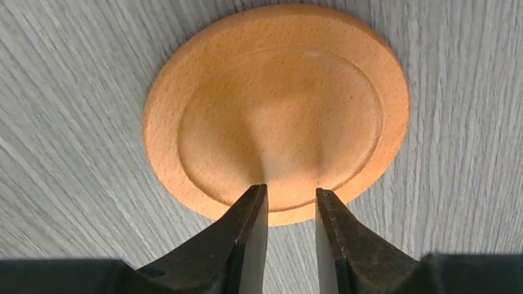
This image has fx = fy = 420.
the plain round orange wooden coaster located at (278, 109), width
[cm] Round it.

Probably around 9 centimeters.

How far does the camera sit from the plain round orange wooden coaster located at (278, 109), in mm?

That's 130 millimeters.

